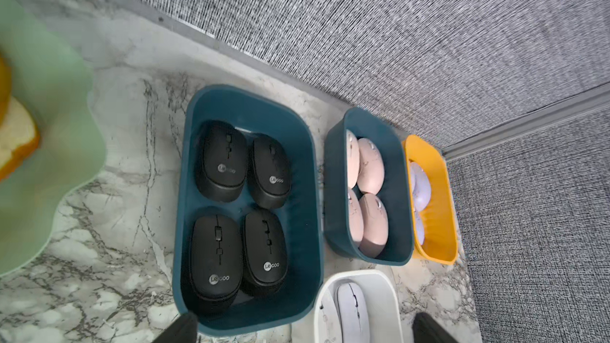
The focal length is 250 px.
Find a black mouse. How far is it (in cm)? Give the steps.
Position in the image: (220, 175)
Opposite edges: (215, 200), (230, 125)
Size in the image = sqrt((230 - 215)^2 + (200 - 125)^2) = 76 px
True size ≈ 9.3 cm
Distance = focal length * true size / size in the image = 250 * 9.3 / 76 = 30.6 cm
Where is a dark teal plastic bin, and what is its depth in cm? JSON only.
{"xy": [367, 126], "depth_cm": 45.4}
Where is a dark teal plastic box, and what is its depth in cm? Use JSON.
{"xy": [257, 115], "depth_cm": 32.7}
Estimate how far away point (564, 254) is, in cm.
56.4
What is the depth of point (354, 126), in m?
0.446
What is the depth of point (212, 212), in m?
0.294
